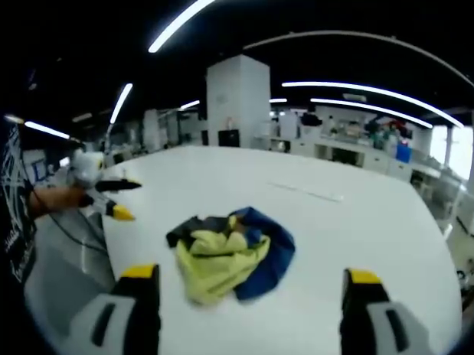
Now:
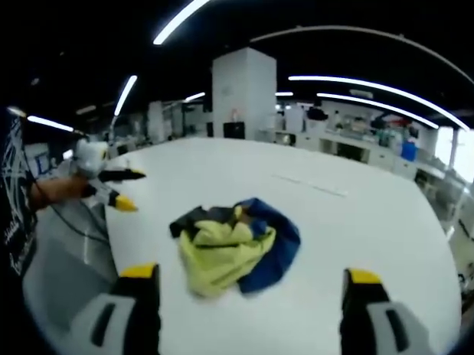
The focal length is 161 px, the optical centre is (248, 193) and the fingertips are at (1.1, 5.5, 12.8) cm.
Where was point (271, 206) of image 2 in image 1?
[265, 215]
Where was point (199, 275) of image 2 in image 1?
[196, 284]
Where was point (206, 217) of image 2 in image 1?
[202, 227]
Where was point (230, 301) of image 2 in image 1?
[227, 307]
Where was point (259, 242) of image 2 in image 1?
[254, 250]
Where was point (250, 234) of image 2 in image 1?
[245, 243]
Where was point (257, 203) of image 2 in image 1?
[252, 212]
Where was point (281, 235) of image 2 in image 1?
[275, 243]
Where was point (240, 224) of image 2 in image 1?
[235, 233]
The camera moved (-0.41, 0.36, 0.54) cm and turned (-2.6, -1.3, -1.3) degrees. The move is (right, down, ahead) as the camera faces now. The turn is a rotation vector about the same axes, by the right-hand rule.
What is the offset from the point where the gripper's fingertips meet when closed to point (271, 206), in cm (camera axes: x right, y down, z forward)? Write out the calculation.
Same point in image 1: (265, 215)
Lens distortion: small
Without the rotation = (265, 215) rotated by (2.6, 1.3, 1.3) degrees = (268, 208)
Disparity in x = 268 − 271 = -3 px, too small to triangulate
Depth by eye ≈ 32.4 cm
Right of the camera = (x − centre x) × depth ÷ focal length = (271 − 248) × 32.4 ÷ 161 = 4.6 cm
Down from the camera = (y − centre y) × depth ÷ focal length = (206 − 193) × 32.4 ÷ 161 = 2.6 cm
Offset = (right, down, depth) − fingertips = (4.6, 2.6, 32.4) − (1.1, 5.5, 12.8) = (3.5, -2.9, 19.6) cm
Between the fingers? no
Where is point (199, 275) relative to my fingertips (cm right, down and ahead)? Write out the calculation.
Same point in image 1: (196, 284)
Lens distortion: too large to triangulate
Depth by eye ≈ 19.0 cm
Right of the camera ≈ -6.6 cm
Down from the camera ≈ 11.1 cm
Offset = (right, down, depth) − fingertips = (-6.6, 11.1, 19.0) − (1.1, 5.5, 12.8) = (-7.7, 5.6, 6.2) cm
Between the fingers? no
